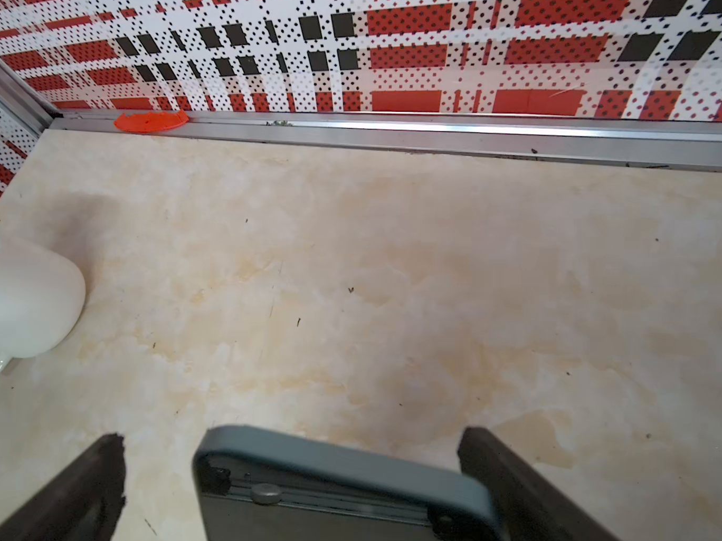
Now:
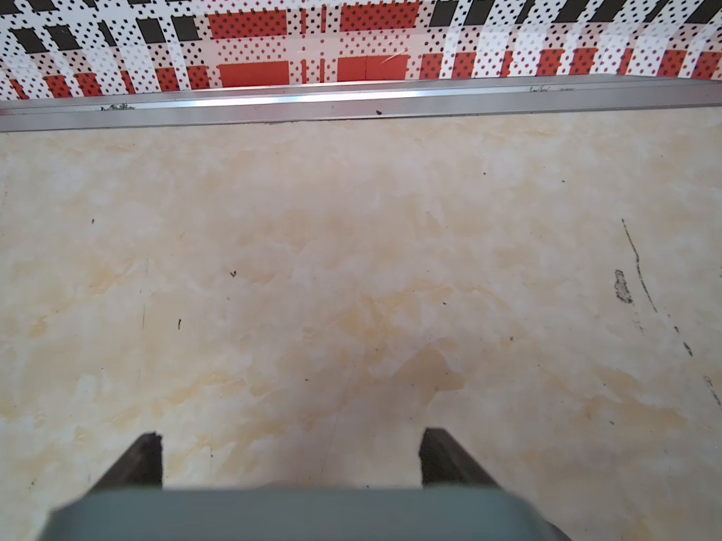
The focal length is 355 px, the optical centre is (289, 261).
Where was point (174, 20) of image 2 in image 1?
[339, 52]
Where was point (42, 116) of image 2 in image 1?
[222, 126]
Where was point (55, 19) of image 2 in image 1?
[245, 51]
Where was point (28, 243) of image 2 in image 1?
[198, 230]
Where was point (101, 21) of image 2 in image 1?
[279, 53]
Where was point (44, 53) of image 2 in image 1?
[232, 76]
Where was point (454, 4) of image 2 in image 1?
[657, 38]
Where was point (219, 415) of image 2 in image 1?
[317, 408]
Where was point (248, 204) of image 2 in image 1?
[376, 229]
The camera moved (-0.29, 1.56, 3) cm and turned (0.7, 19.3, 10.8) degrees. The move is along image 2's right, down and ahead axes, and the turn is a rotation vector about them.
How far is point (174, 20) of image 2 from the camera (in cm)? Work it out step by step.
In image 1: (339, 52)
Lens distortion: small, but non-square pixels can throw off triangulation
Depth by eye ≈ 31.0 cm
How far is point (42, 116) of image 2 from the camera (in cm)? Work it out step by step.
In image 1: (222, 126)
Lens distortion: small, but non-square pixels can throw off triangulation
Depth by eye ≈ 34.5 cm
